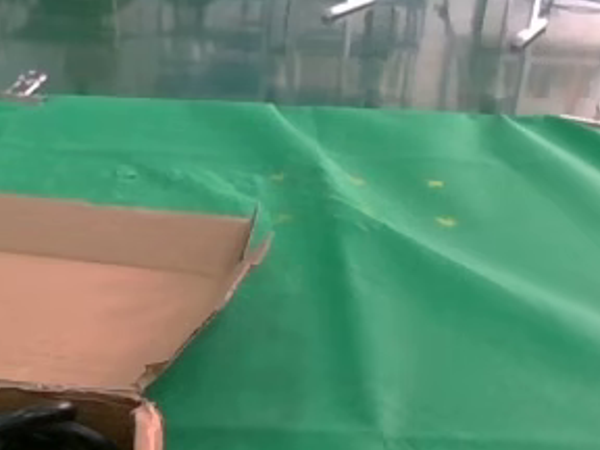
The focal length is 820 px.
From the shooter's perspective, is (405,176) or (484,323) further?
(405,176)

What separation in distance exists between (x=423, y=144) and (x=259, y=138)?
128mm

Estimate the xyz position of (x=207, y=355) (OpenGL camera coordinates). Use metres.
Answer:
(-0.046, -0.065, -0.399)

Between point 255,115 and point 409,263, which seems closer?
point 409,263

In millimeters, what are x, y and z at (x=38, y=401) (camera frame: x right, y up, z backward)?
(-100, -67, -300)

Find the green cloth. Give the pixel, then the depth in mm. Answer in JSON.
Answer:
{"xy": [486, 405], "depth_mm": 379}

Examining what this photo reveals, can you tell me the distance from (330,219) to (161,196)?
117 millimetres

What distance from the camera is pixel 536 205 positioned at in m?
0.56

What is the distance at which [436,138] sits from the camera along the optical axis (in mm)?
669

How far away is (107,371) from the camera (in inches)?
12.97

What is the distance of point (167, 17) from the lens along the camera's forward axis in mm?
3467

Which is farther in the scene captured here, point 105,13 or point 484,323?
point 105,13

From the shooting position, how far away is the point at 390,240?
20.20 inches

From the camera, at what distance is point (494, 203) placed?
22.30 inches

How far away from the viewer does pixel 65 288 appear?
1.399ft

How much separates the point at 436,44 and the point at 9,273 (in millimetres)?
2963

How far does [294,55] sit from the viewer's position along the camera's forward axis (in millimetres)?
3107

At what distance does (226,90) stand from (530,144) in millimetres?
2239

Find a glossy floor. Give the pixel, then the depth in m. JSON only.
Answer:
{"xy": [178, 5], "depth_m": 3.604}
